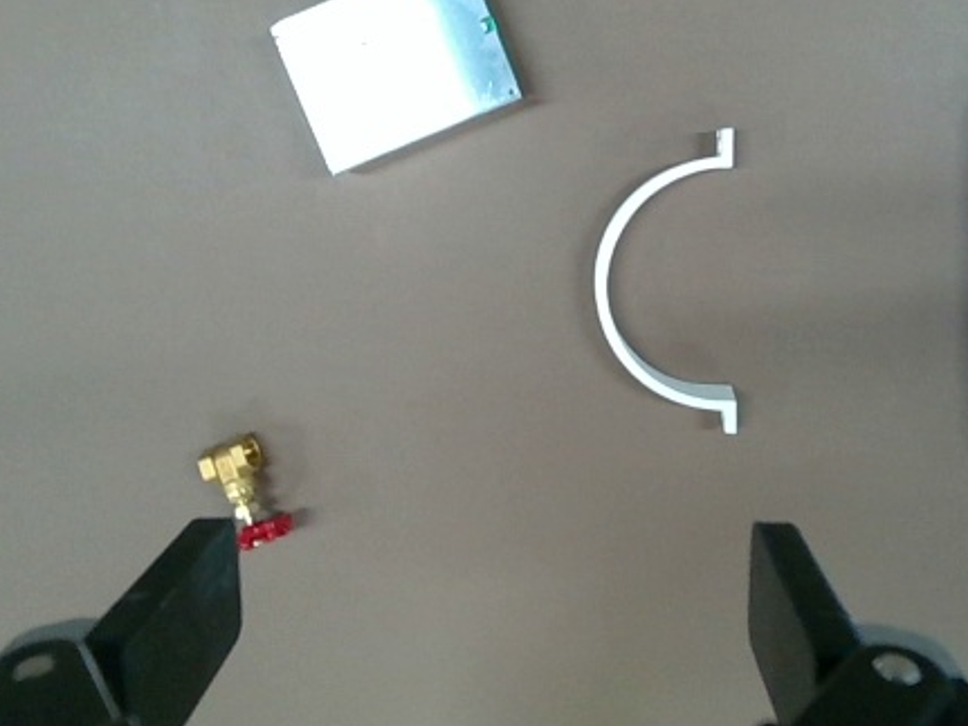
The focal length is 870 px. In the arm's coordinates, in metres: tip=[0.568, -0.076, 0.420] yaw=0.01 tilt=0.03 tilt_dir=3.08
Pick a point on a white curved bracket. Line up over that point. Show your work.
White curved bracket: at (692, 394)
Spot straight below the gripper: (553, 279)
Gap right in the image ≈ 0.092 m
Gap up in the image ≈ -0.076 m
Image right, in the arm's axes = (cos(yaw), sin(yaw)) = (cos(0.01), sin(0.01)) = (1.000, 0.010)
Image up, in the arm's axes = (-sin(yaw), cos(yaw)) = (-0.010, 1.000)
Move = gap right × image right + gap up × image up = 0.092 × (1.000, 0.010) + (-0.076) × (-0.010, 1.000) = (0.093, -0.075) m
Target = tip + move = (0.568, -0.076) + (0.093, -0.075) = (0.661, -0.151) m
Distance to move = √(0.093² + (-0.075)²) = 0.119 m
Lined up to begin with (within 0.02 m)? 0.119 ≥ 0.02, so no
